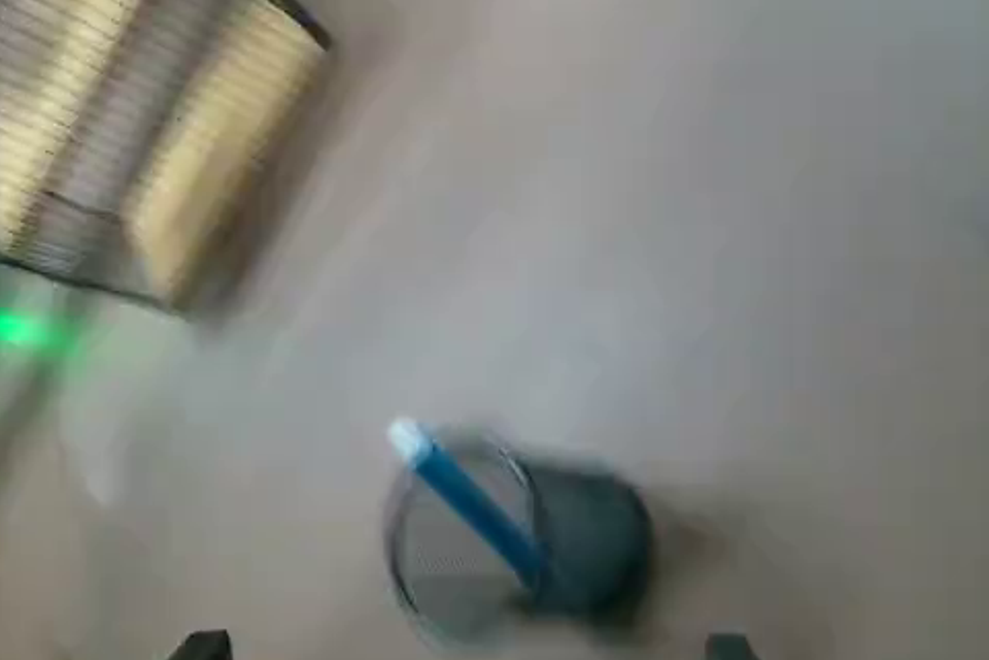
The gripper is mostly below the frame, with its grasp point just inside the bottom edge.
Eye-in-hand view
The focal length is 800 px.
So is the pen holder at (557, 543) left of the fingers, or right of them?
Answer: Right.
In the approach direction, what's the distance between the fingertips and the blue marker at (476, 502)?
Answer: 176 millimeters.
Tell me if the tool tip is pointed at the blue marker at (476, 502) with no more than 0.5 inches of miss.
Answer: No.
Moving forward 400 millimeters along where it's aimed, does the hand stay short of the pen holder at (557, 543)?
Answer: No.
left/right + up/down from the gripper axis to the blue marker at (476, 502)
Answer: Left by 9 millimeters, then down by 25 millimeters.
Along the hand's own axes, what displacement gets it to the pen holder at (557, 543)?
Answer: Right by 25 millimeters, then down by 50 millimeters, then forward by 195 millimeters.
